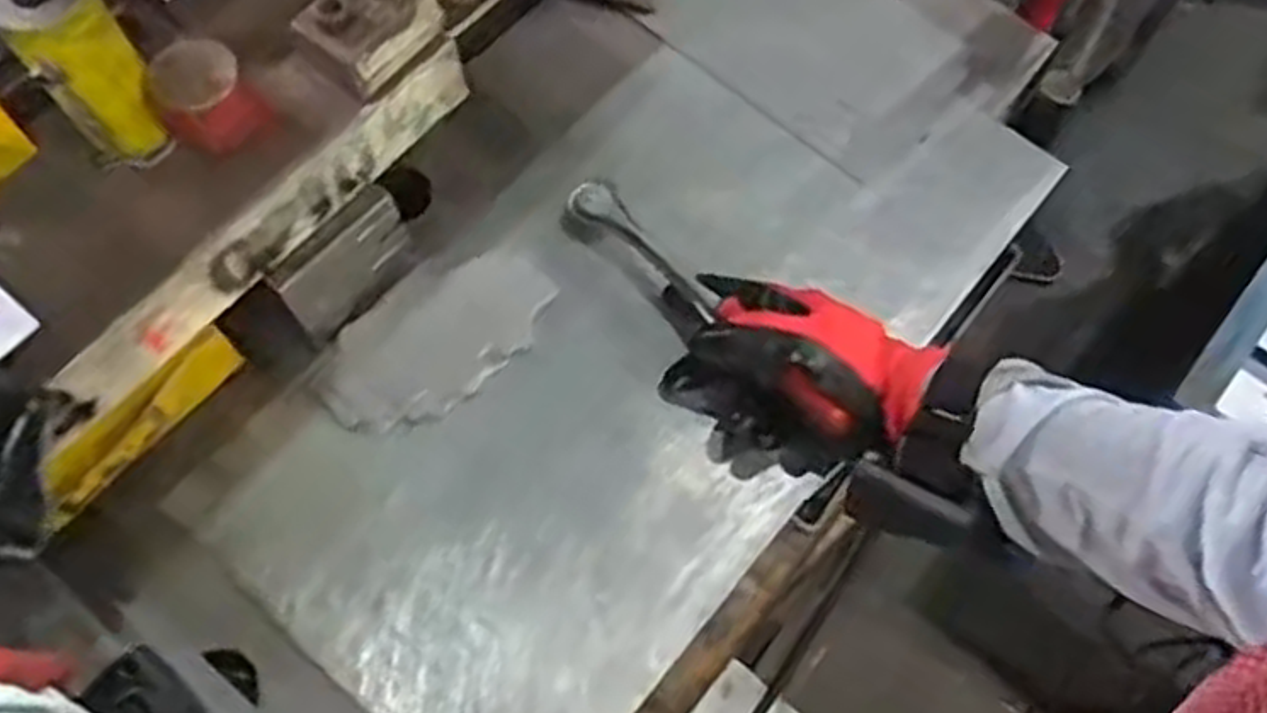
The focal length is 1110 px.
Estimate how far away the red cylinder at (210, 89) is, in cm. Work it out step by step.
Edges: (169, 44), (241, 147)
Actual size ≈ 5.9 cm
Size in pixels = sqrt((241 - 169)^2 + (147 - 44)^2) = 126 px
Distance from the camera = focal length * actual size / size in pixels = 1110 * 5.9 / 126 = 52.0 cm
